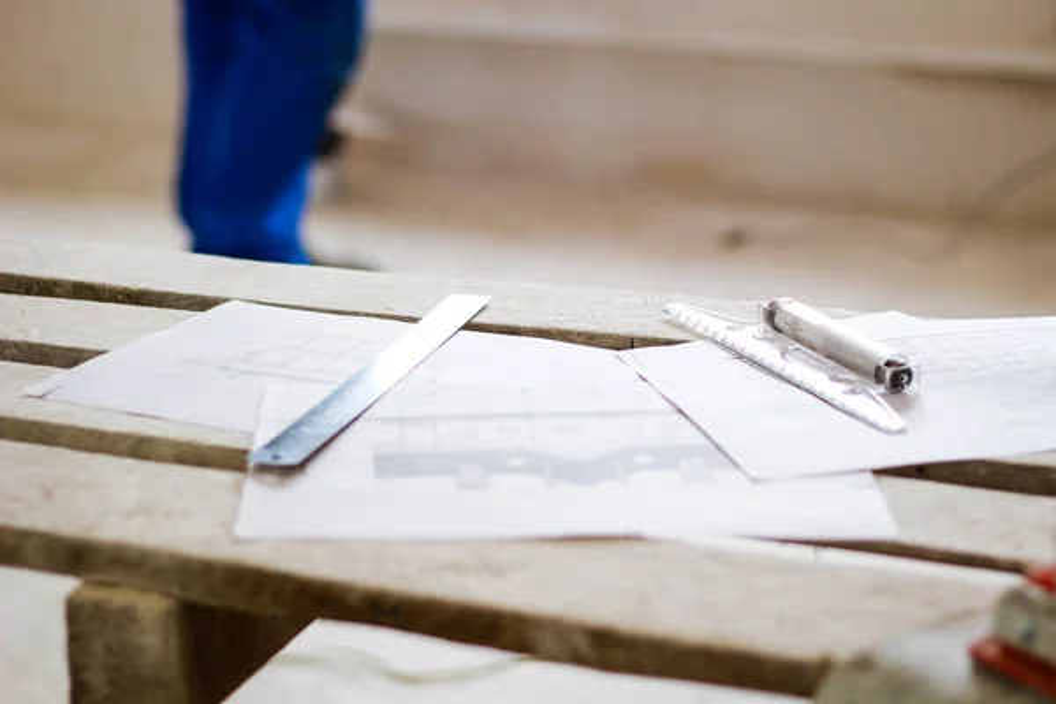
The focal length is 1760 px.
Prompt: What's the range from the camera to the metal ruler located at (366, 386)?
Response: 88.7cm.

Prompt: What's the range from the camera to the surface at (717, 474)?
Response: 81.2cm.

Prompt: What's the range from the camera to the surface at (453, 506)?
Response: 78.3cm.

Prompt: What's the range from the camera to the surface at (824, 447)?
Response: 83.5cm.

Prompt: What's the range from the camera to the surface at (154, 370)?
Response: 90.8cm.

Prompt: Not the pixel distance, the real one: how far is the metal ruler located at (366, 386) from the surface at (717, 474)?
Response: That's roughly 18.8cm.

